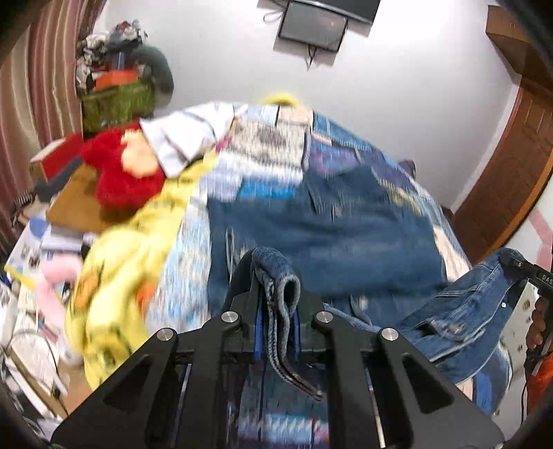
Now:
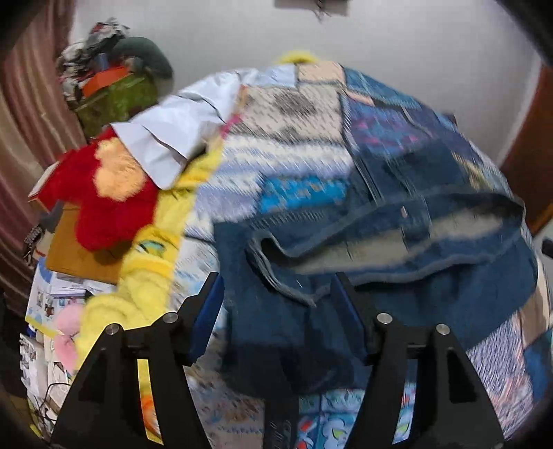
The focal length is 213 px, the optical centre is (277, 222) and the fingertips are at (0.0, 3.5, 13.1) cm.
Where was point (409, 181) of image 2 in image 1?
[341, 194]
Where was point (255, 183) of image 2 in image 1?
[237, 181]
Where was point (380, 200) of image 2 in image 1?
[318, 202]
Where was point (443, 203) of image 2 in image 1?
[364, 208]
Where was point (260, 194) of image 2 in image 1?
[239, 188]
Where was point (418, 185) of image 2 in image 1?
[347, 196]
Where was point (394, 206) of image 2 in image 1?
[327, 206]
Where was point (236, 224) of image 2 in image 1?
[221, 202]
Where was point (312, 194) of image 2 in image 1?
[273, 193]
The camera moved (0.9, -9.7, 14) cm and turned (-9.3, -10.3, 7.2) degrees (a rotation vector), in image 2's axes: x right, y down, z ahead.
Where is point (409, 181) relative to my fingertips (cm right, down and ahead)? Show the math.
Same point in image 1: (341, 194)
Lens distortion: significant, but it mostly cancels in the depth
Without the rotation = (341, 194) rotated by (9.3, 10.3, -7.2) degrees = (382, 143)
Shift in y = 143 - 181 = -38 px
Pixels from centre = 143 - 222 = -79 px
Depth = (focal length × move down - pixels from centre × move ahead) / shift = (213 × (-9.7) - (-79) × 14) / (-38) = (-2066.1 - (-1106)) / (-38) = -960.1 / (-38) = 25.3 cm
Right of the camera ≈ 18.5 cm
Down from the camera ≈ -5.8 cm
Offset = (right, down, depth) - fingertips = (18.5, -5.8, 25.3) - (0.0, 3.5, 13.1) = (18.5, -9.3, 12.2) cm
Would closing now pinch that exact spot? no
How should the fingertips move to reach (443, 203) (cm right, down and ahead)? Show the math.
Same point in image 1: (364, 208)
Lens distortion: significant, but it mostly cancels in the depth
Without the rotation = (364, 208) rotated by (9.3, 10.3, -7.2) degrees = (411, 154)
Shift in y = 154 - 203 = -49 px
Pixels from centre = 154 - 222 = -68 px
Depth = (focal length × move down - pixels from centre × move ahead) / shift = (213 × (-9.7) - (-68) × 14) / (-49) = (-2066.1 - (-952)) / (-49) = -1114.1 / (-49) = 22.7 cm
Right of the camera ≈ 23.1 cm
Down from the camera ≈ -2.6 cm
Offset = (right, down, depth) - fingertips = (23.1, -2.6, 22.7) - (0.0, 3.5, 13.1) = (23.1, -6.1, 9.6) cm
Would closing now pinch that exact spot? no
